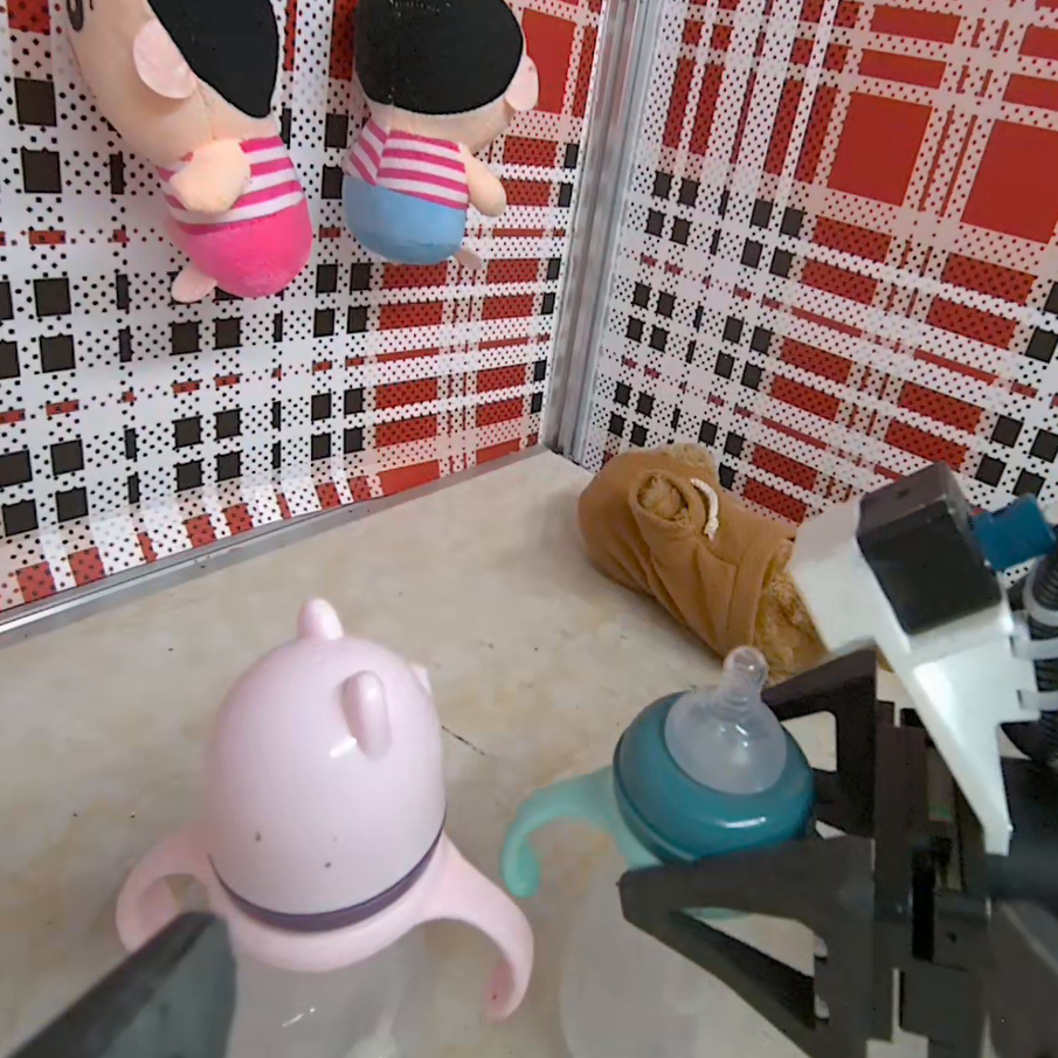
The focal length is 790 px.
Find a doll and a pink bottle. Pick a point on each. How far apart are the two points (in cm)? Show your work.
Doll: pixel (165, 12), depth ~ 35.6 cm
Pink bottle: pixel (322, 855), depth ~ 20.6 cm
Offset in the image plane ~ 32.0 cm
Depth offset = 35.6 - 20.6 = 15.0 cm
Distance = sqrt(offset in the image plane**2 + depth offset**2) = sqrt(32.0**2 + 15.0**2) = 35.3 cm
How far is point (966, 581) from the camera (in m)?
0.20
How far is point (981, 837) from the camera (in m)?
0.21
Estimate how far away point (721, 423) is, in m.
0.80
